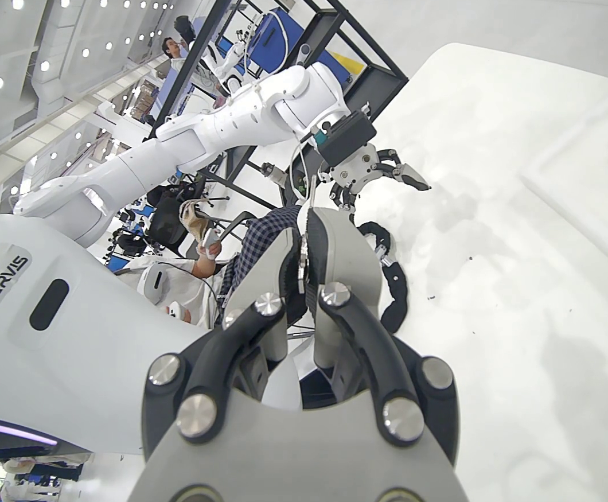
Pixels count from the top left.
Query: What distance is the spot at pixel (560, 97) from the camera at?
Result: About 0.36m
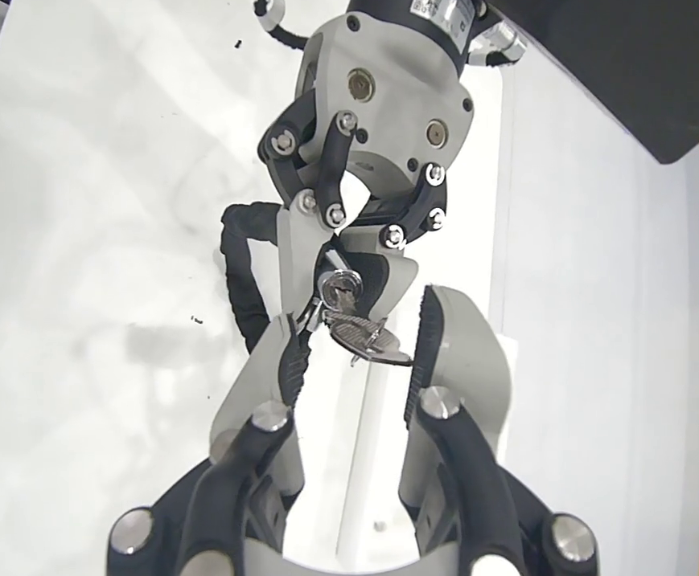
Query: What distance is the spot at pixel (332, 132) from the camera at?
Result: About 0.15m
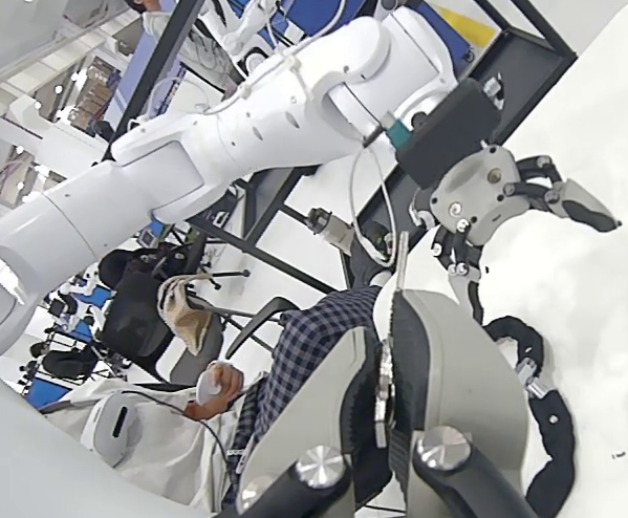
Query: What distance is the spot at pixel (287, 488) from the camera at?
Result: About 0.08m
